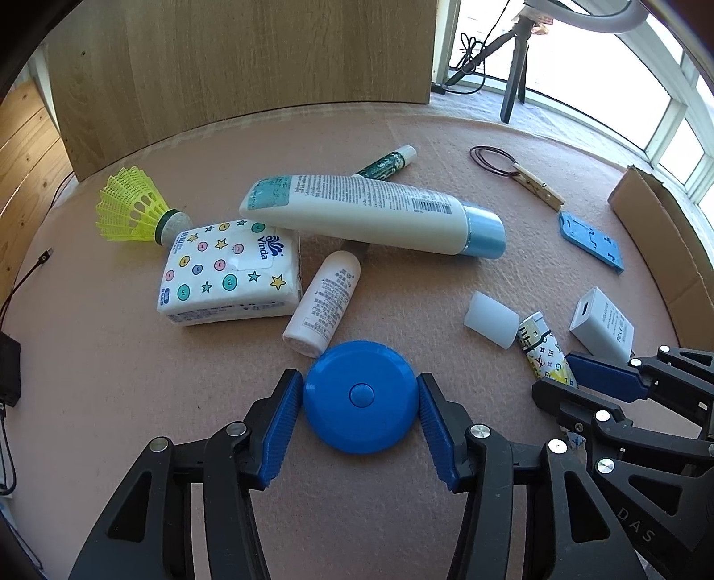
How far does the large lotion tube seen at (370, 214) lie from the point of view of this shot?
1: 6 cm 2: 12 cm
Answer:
2
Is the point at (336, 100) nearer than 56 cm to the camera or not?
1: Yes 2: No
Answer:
1
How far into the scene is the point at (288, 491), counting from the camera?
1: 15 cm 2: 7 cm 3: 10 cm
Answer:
3
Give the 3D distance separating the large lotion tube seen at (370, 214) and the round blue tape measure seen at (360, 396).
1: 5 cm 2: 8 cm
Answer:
2
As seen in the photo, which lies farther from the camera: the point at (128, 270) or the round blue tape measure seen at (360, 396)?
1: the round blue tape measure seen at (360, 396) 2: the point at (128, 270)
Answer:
2
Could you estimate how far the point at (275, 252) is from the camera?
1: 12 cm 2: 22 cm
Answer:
1
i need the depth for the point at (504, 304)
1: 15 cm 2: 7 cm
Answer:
1
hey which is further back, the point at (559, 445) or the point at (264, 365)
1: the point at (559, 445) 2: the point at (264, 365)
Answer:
2
